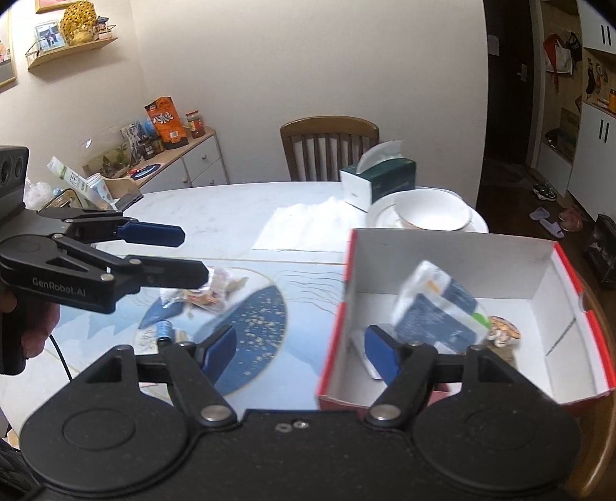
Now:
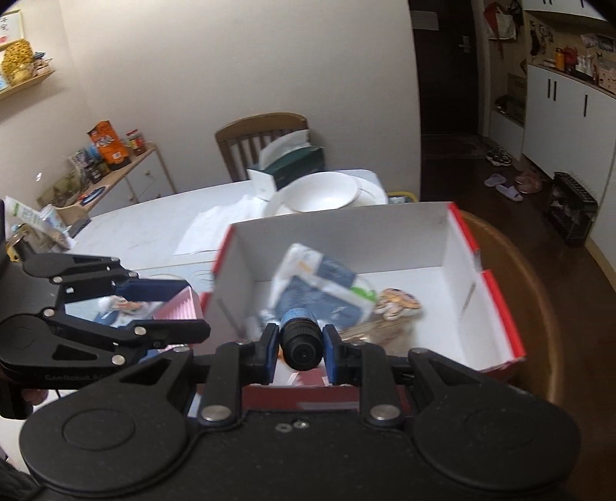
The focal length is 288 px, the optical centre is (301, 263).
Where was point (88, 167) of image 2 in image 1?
[141, 141]
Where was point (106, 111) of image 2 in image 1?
[161, 88]
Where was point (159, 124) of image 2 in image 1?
[221, 109]
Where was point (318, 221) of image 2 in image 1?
[444, 241]
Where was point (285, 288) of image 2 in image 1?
[410, 306]
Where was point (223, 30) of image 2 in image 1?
[301, 24]
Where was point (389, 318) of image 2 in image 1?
[498, 346]
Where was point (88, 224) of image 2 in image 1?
[140, 200]
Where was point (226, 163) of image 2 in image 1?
[287, 160]
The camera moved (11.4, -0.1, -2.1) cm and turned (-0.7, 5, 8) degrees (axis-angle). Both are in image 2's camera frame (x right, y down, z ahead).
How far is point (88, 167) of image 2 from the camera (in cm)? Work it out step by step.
Same point in image 1: (141, 141)
Lens distortion: too large to triangulate
Estimated depth ≈ 103.3 cm
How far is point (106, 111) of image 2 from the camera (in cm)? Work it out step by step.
Same point in image 1: (161, 88)
Lens distortion: too large to triangulate
Estimated depth ≈ 109.6 cm
